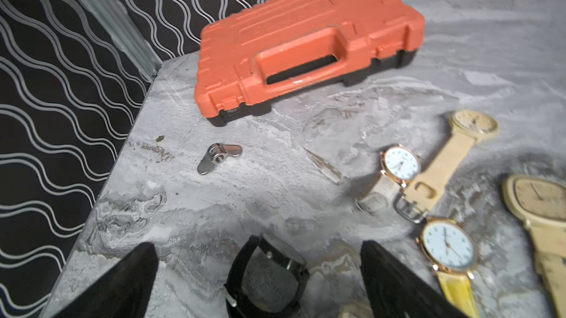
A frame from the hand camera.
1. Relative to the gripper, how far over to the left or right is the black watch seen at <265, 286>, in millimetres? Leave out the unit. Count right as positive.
4
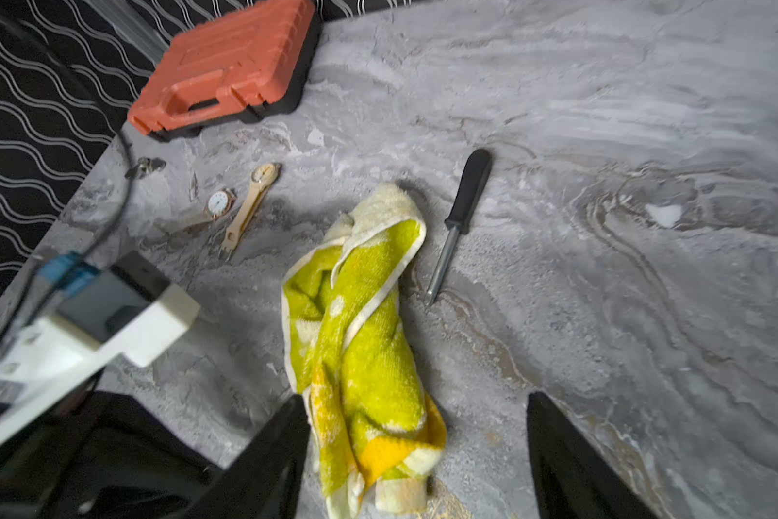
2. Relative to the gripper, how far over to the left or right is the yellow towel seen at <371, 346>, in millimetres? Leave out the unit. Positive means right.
-35
